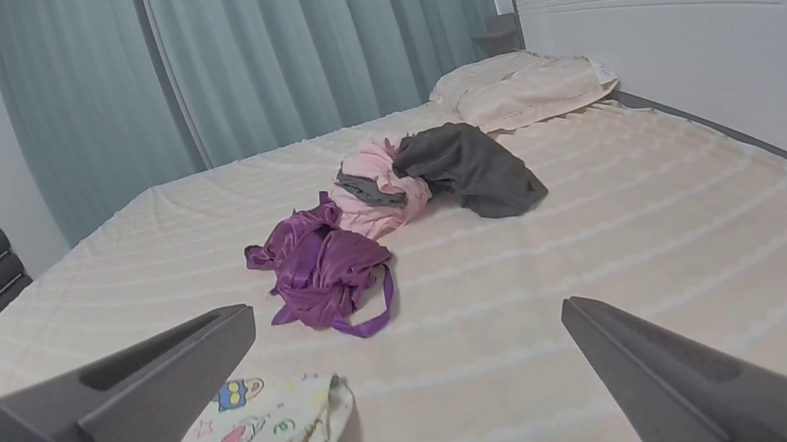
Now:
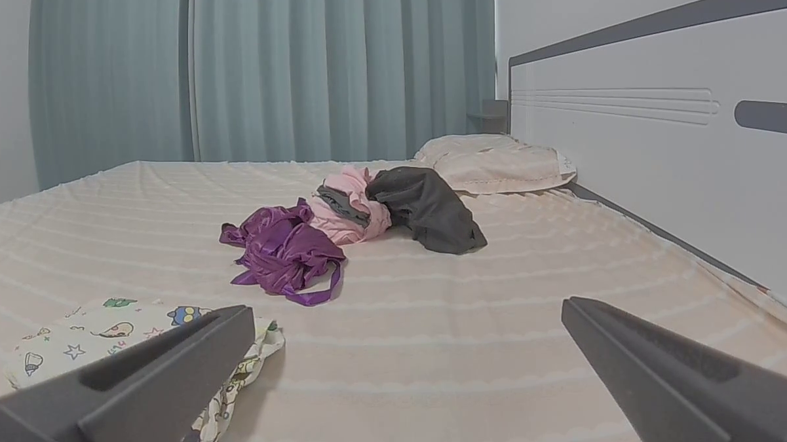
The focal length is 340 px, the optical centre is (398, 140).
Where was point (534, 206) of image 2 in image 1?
[582, 129]
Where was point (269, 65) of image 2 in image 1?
[249, 47]
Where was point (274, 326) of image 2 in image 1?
[336, 380]
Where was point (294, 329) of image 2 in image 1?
[360, 377]
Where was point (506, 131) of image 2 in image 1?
[521, 46]
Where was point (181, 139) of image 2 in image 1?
[185, 150]
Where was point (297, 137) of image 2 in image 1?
[301, 112]
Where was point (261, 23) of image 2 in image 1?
[227, 6]
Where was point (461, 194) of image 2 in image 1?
[498, 136]
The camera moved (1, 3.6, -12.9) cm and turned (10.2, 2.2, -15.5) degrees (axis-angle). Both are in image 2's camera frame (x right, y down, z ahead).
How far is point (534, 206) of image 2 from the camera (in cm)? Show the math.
In image 1: (582, 129)
Lens distortion: too large to triangulate
Depth ≈ 83.5 cm
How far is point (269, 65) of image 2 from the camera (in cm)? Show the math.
In image 1: (249, 47)
Lens distortion: too large to triangulate
Depth ≈ 176.6 cm
